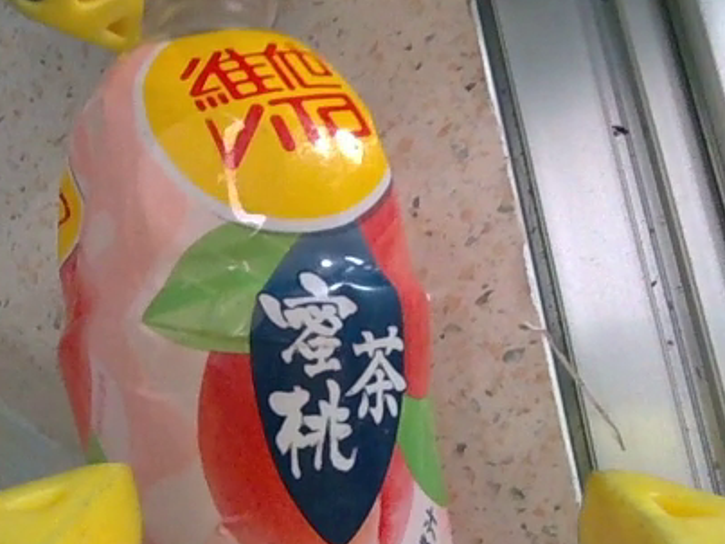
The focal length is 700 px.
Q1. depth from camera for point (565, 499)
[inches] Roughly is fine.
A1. Approx. 6 inches.

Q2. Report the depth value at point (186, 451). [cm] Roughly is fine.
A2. Approx. 10 centimetres.

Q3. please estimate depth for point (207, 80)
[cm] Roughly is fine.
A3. Approx. 11 centimetres.

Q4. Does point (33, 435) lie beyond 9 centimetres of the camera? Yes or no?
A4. Yes.

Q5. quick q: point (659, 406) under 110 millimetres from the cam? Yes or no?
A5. No.

